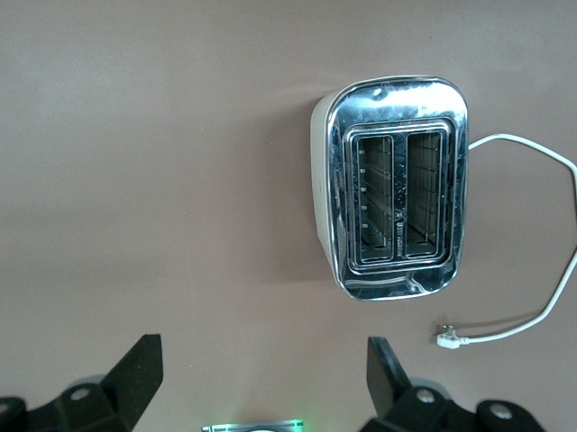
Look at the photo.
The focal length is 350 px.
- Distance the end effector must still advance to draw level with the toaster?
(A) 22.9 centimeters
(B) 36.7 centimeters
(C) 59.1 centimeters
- A
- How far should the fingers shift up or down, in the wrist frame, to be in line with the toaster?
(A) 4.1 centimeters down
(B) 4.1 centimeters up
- B
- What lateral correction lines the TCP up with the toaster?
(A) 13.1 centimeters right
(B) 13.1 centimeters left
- A
